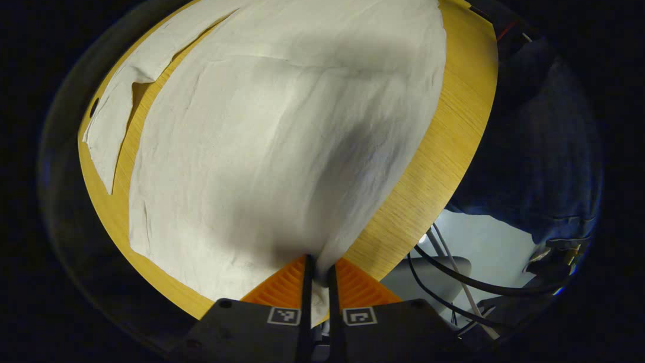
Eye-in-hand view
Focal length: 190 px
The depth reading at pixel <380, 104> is 11 cm.
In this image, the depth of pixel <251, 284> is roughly 13 cm.
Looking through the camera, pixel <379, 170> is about 12 cm away.
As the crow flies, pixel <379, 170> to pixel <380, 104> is 5 cm.
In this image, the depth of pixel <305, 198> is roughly 12 cm.
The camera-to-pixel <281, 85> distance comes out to 11 cm.
